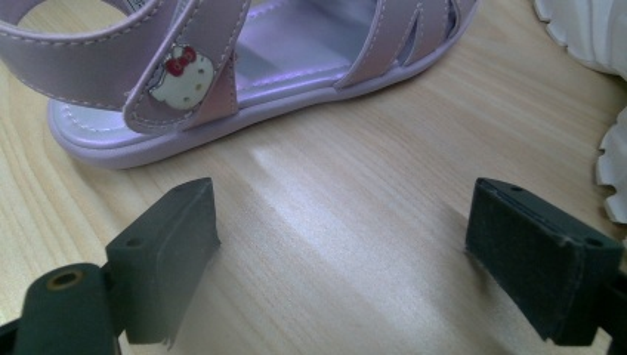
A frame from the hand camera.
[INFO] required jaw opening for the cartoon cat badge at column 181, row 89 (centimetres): 1.2
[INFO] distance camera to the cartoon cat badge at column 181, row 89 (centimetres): 7.9
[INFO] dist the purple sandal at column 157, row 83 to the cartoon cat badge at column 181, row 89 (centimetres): 0.5
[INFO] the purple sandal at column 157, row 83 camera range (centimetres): 7.6
